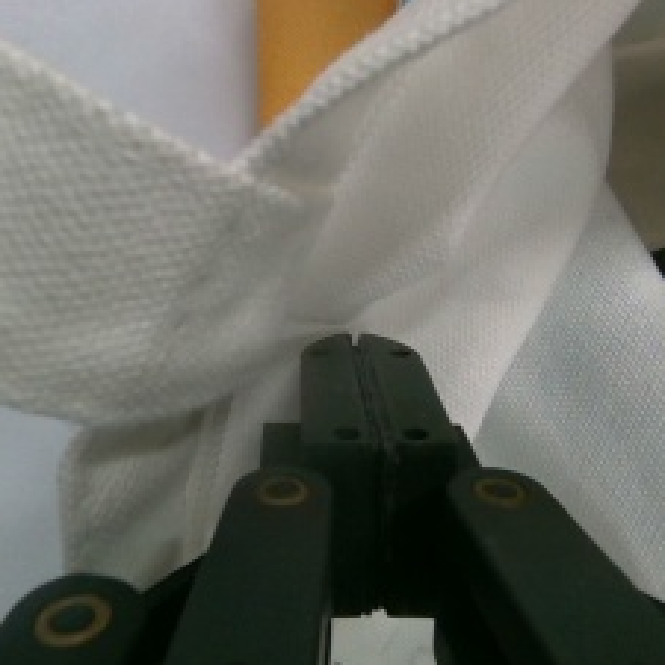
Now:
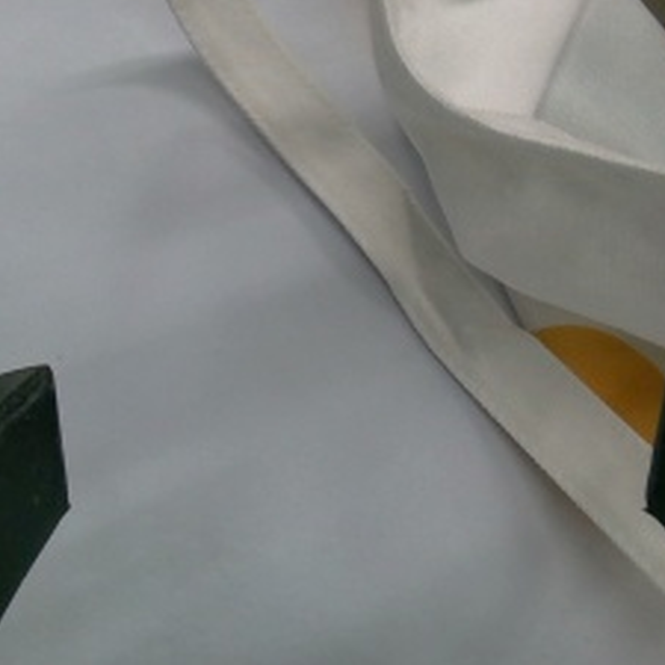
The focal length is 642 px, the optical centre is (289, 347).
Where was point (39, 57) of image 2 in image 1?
out of view
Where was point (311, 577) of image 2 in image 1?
out of view
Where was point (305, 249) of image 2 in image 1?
hidden
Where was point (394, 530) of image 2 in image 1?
out of view
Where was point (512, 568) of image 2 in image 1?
out of view
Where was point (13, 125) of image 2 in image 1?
out of view
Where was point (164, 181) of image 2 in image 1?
out of view
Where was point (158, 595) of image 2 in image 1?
out of view
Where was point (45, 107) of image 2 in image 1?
out of view
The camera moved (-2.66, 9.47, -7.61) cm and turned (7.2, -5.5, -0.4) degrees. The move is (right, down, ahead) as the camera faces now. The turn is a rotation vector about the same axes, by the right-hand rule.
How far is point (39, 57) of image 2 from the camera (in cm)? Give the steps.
Same point in image 1: out of view, so can't triangulate
Depth by eye ≈ 19.8 cm
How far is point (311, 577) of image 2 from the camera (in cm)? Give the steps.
Same point in image 1: out of view, so can't triangulate
Depth by eye ≈ 16.0 cm
